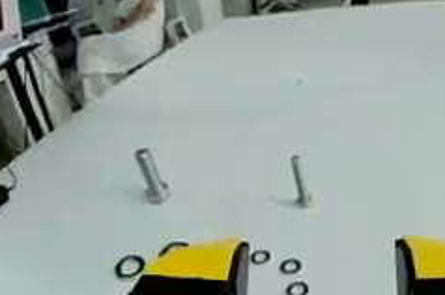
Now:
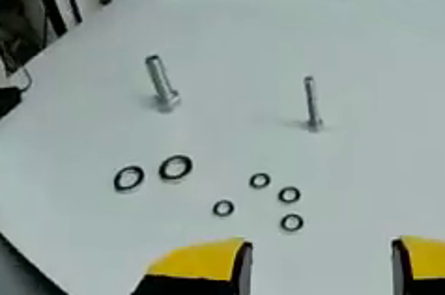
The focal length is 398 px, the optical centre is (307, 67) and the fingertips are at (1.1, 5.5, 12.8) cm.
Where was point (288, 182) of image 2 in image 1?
[288, 254]
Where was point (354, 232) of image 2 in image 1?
[355, 290]
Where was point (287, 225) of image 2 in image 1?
[292, 292]
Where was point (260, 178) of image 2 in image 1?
[261, 254]
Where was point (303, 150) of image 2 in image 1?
[297, 225]
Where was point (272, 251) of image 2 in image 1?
out of view
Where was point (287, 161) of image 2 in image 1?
[283, 237]
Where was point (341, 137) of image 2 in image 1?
[329, 207]
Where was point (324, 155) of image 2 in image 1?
[317, 227]
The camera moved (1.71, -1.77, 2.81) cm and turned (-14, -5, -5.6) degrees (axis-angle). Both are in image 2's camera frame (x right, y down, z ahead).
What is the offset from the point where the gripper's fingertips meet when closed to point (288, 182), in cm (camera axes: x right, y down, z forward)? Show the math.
In image 1: (288, 254)
Lens distortion: too large to triangulate
Estimated depth ≈ 34.6 cm
Right of the camera ≈ -1.6 cm
Down from the camera ≈ 10.3 cm
Offset = (right, down, depth) − fingertips = (-1.6, 10.3, 34.6) − (1.1, 5.5, 12.8) = (-2.7, 4.8, 21.8) cm
Would the fingertips close on that exact spot? no
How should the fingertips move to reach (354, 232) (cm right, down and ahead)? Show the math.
In image 1: (355, 290)
Lens distortion: too large to triangulate
Estimated depth ≈ 29.4 cm
Right of the camera ≈ 3.7 cm
Down from the camera ≈ 13.1 cm
Offset = (right, down, depth) − fingertips = (3.7, 13.1, 29.4) − (1.1, 5.5, 12.8) = (2.6, 7.6, 16.6) cm
Would the fingertips close on that exact spot? no
